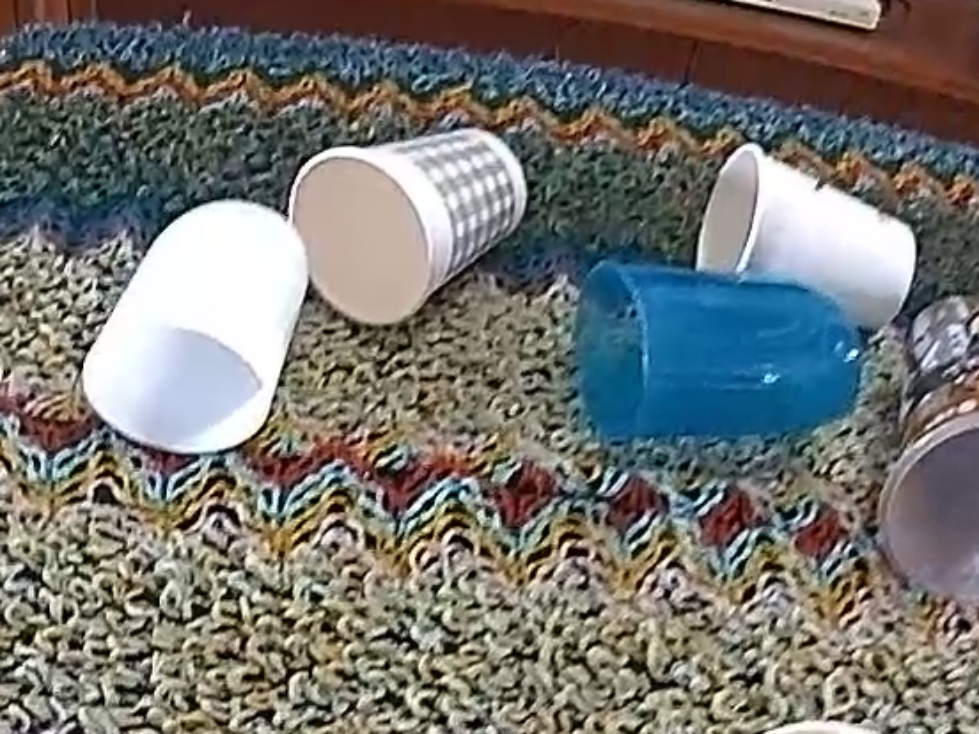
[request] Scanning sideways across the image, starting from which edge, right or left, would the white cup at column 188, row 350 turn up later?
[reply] right
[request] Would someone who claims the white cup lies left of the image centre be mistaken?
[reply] no
